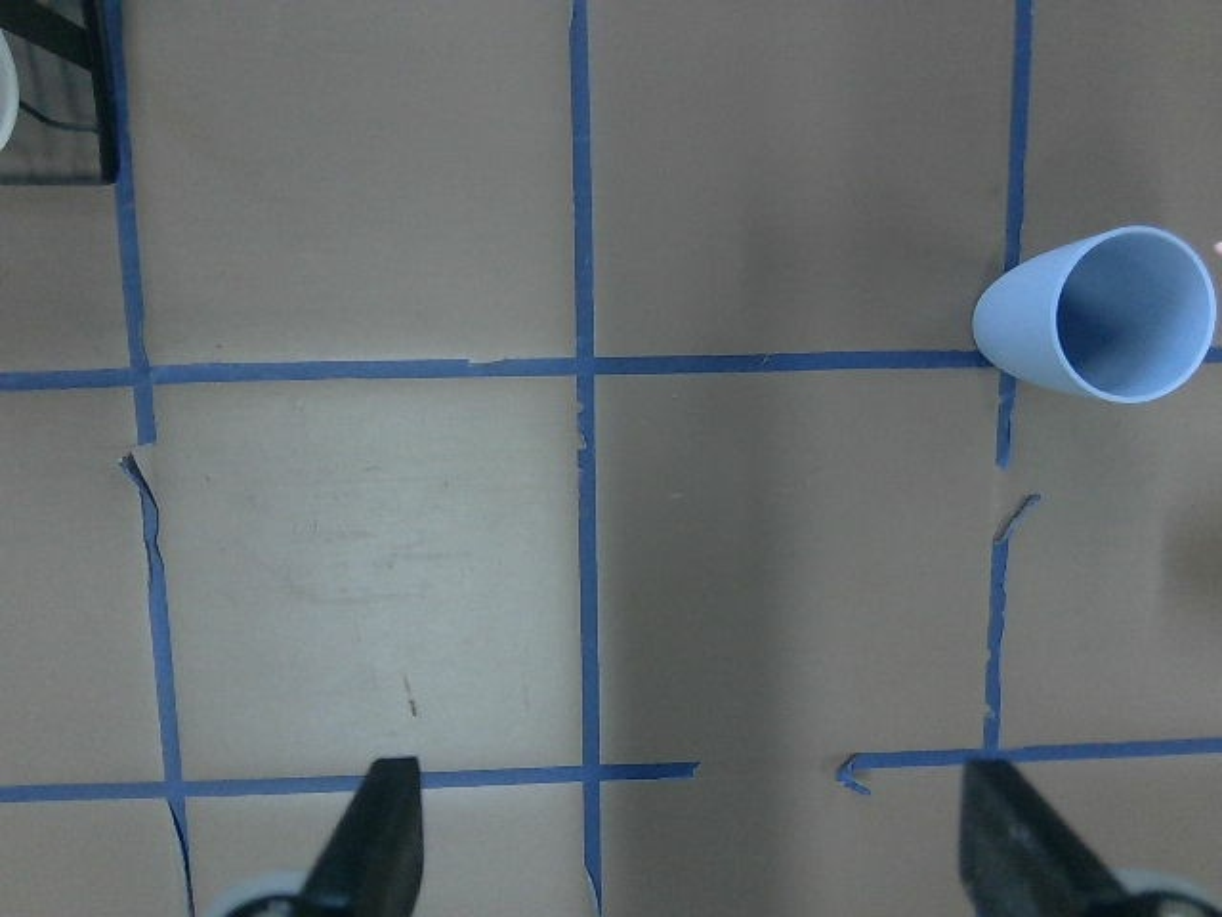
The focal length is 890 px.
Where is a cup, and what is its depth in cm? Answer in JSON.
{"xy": [1104, 316], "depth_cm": 47.2}
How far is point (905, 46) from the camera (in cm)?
47.9
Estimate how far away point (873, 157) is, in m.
0.486
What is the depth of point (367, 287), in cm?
48.0
